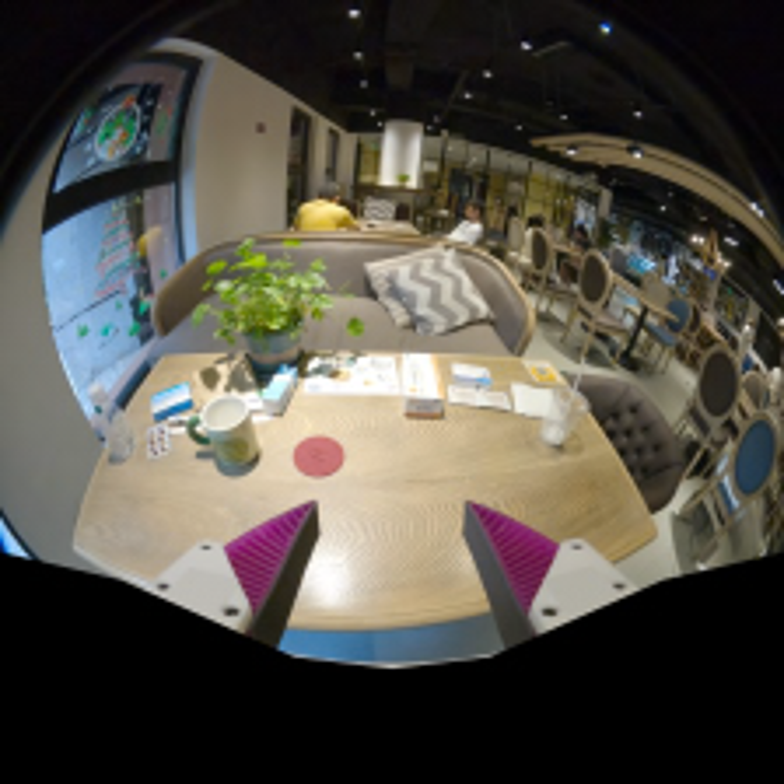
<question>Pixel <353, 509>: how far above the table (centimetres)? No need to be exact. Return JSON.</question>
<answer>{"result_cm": 0}</answer>
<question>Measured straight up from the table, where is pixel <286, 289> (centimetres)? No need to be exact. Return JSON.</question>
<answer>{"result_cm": 20}</answer>
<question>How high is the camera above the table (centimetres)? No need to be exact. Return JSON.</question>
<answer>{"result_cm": 42}</answer>
